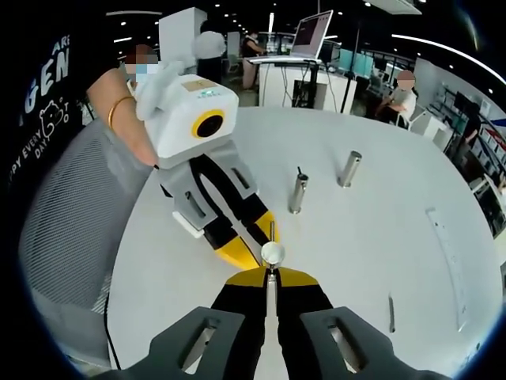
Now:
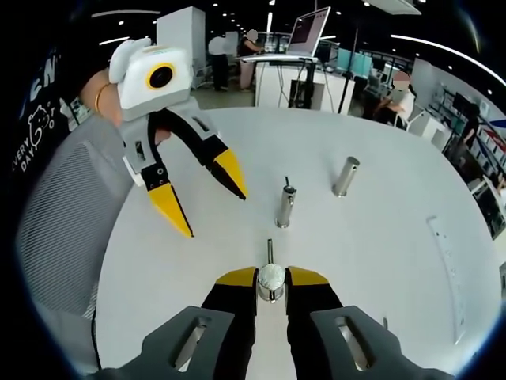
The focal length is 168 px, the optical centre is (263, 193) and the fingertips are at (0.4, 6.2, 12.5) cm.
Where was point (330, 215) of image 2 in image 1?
[336, 203]
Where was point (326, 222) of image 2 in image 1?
[332, 208]
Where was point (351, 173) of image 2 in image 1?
[354, 165]
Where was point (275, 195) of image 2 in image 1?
[286, 184]
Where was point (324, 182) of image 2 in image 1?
[330, 173]
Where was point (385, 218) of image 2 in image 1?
[386, 206]
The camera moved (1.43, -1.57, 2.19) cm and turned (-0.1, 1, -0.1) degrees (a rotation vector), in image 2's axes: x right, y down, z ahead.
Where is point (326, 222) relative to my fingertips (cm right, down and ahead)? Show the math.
In image 1: (332, 208)
Lens distortion: small
Without the rotation = (332, 208) rotated by (0.1, -1, 0.1) degrees = (329, 208)
Shift in y = 208 - 222 = -14 px
Pixels from centre = 208 - 193 = 15 px
Depth = (focal length · move down - pixels from centre · move ahead) / shift = (168 · (-1.57) - 15 · 2.19) / (-14) = (-263.76 - 32.85) / (-14) = -296.61 / (-14) = 21.2 cm
Right of the camera ≈ 8.4 cm
Down from the camera ≈ 3.9 cm
From the fingertips = (right, down, depth) - fingertips = (8.4, 3.9, 21.2) - (0.4, 6.2, 12.5) = (8.0, -2.3, 8.7) cm
Between the fingers? no
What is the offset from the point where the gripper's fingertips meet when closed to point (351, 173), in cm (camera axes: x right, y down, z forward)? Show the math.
In image 1: (354, 165)
Lens distortion: too large to triangulate
Depth by eye ≈ 21.3 cm
Right of the camera ≈ 12.4 cm
Down from the camera ≈ -2.8 cm
From the fingertips = (right, down, depth) - fingertips = (12.4, -2.8, 21.3) - (0.4, 6.2, 12.5) = (12.0, -9.0, 8.8) cm
Between the fingers? no
